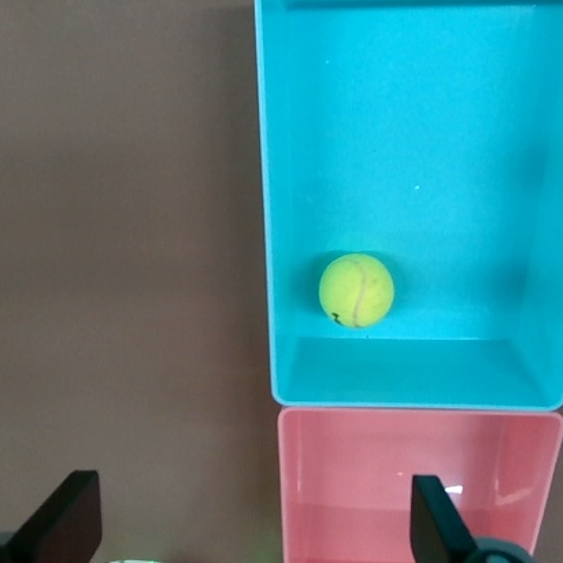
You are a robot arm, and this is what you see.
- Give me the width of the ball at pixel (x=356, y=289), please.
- about 6.5 cm
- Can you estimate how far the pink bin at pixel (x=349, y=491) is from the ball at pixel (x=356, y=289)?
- about 28.5 cm
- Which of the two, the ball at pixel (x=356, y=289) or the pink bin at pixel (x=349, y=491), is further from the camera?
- the pink bin
